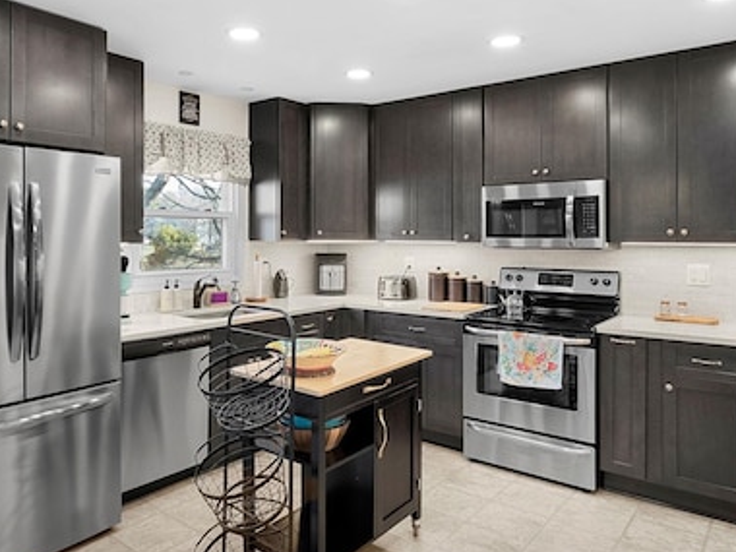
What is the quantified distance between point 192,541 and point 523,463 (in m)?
2.05

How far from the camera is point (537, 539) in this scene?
3.07 metres

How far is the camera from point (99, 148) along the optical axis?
9.21ft

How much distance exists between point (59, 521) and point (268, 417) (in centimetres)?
132

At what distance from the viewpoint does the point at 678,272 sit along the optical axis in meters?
3.99

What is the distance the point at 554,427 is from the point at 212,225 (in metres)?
2.72

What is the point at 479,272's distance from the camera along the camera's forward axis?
15.5 ft

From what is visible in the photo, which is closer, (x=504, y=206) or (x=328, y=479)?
(x=328, y=479)

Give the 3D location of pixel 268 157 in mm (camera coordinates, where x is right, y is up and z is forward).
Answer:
(-785, 921, 4529)

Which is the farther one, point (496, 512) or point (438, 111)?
point (438, 111)

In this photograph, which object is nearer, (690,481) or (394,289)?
(690,481)

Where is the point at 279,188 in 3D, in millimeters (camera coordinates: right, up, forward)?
(-685, 671, 4484)

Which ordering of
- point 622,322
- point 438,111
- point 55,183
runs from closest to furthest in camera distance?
point 55,183 < point 622,322 < point 438,111

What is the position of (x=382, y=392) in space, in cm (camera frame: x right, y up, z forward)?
(5, -50, 265)

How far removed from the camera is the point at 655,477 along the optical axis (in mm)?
3512

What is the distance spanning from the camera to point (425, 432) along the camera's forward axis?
4349 mm

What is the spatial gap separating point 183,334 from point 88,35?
1.66 metres

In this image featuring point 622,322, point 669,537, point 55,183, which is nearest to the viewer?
point 55,183

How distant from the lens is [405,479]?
2.89m

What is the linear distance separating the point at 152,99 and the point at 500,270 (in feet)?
9.14

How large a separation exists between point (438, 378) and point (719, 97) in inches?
92.5

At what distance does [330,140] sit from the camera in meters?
4.74

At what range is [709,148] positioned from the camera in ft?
11.8
